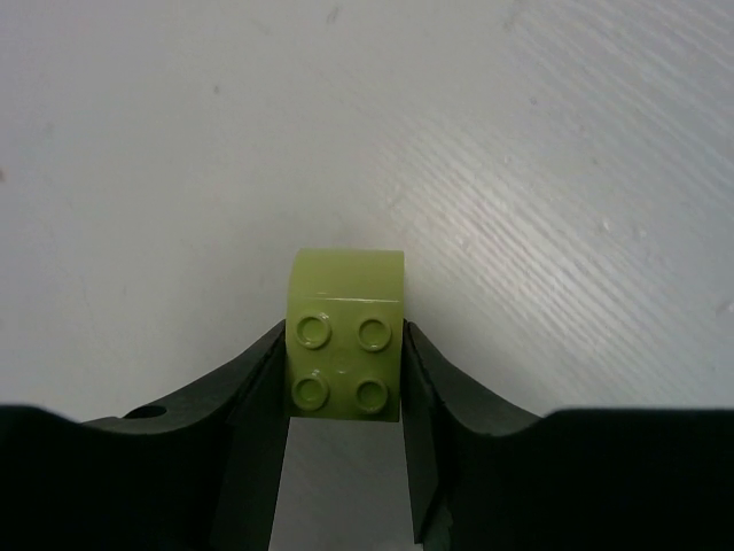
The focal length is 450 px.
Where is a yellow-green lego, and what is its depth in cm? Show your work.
Location: (346, 348)
Opposite edges: (340, 419), (347, 251)
Size in pixels = √((347 - 340)² + (419 - 251)²) = 168 px
Actual size ≈ 4.7 cm
Depth = focal length × actual size / size in pixels = 450 × 4.7 / 168 = 12.6 cm
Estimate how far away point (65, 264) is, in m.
0.178
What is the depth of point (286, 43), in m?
0.166
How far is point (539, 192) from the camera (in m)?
0.150
